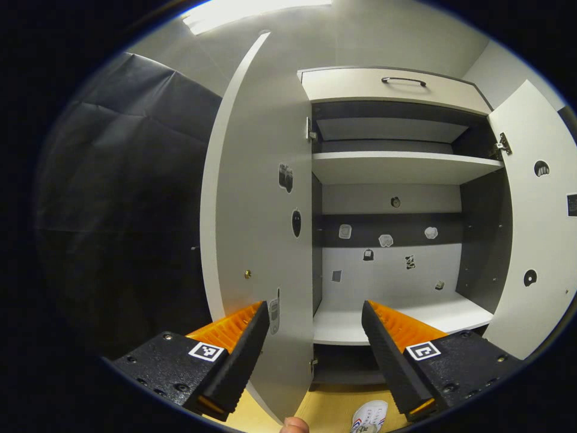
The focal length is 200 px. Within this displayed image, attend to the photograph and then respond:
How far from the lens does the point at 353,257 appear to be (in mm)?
582

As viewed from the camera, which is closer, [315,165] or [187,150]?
[315,165]

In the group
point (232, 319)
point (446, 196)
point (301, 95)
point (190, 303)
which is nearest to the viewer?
point (232, 319)

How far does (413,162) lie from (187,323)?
982 millimetres

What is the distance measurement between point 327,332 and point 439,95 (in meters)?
0.791

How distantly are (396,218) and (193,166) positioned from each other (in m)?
0.881

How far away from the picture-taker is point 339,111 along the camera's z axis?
46.7cm

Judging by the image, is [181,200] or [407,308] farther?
[181,200]

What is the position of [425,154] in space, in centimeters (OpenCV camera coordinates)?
(29.9, -16.0, 32.6)

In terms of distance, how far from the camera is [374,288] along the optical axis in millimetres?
554

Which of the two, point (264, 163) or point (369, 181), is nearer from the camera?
point (264, 163)

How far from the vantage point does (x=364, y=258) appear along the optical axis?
1.868ft

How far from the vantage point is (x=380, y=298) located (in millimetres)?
546

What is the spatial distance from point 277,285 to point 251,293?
6.4 centimetres

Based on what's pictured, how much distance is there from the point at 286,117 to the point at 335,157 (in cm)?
17.1

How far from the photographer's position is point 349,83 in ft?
1.317

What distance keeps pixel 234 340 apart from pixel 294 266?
198 mm

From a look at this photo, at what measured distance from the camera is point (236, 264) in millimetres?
143

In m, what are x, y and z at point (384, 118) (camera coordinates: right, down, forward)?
(0.282, -0.344, 0.462)

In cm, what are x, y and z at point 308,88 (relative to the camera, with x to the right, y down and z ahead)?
(4.2, -42.1, 43.7)

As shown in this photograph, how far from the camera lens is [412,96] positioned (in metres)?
0.341

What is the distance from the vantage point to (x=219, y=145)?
131mm

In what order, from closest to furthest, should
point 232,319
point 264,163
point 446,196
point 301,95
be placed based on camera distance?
1. point 232,319
2. point 264,163
3. point 301,95
4. point 446,196
